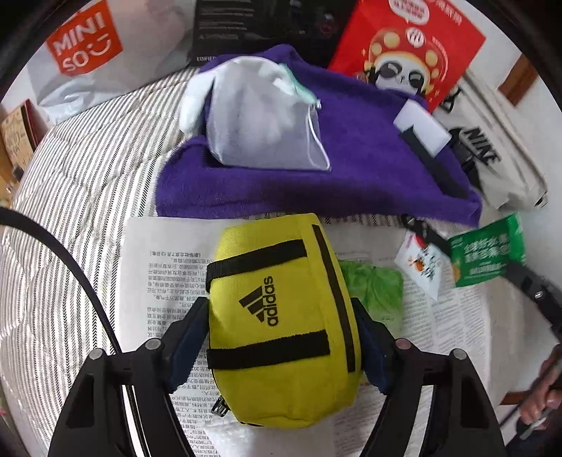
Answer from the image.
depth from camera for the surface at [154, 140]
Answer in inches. Close to 6.4 in.
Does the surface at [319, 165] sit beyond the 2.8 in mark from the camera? yes
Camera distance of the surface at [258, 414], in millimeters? I'd estimate 75 mm.
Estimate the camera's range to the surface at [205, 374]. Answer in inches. 4.1 in, roughly.
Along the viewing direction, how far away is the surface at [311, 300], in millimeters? Depth: 90 mm.
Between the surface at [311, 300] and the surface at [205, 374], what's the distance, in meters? 0.079 m
